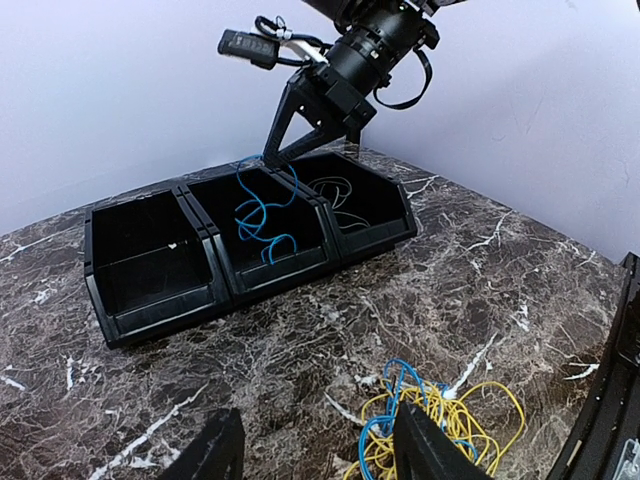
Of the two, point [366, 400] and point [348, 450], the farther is point [366, 400].
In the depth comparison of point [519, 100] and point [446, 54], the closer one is point [519, 100].
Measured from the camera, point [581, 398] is 22.4 cm away.
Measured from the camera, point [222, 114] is 66.5 cm away.
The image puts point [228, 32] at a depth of 24.8 cm.
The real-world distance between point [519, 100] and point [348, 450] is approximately 63.2 cm.
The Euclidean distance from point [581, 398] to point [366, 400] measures 20.8 cm.
